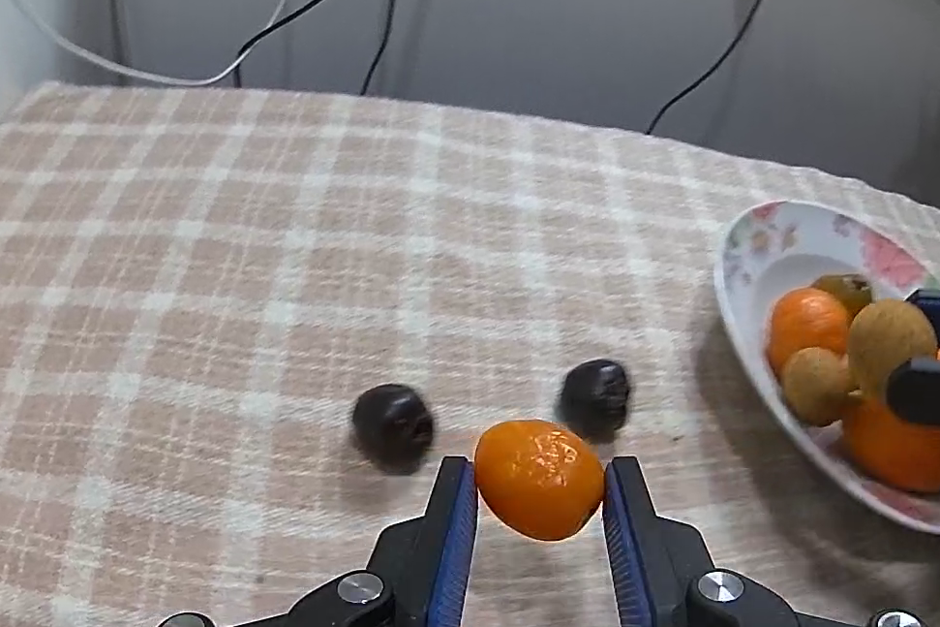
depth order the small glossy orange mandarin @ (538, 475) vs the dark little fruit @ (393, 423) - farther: The dark little fruit
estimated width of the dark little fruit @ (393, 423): 2.4 centimeters
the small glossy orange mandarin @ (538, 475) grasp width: 2.7 centimeters
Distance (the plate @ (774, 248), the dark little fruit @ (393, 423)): 19.0 centimeters
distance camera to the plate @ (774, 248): 26.1 centimeters
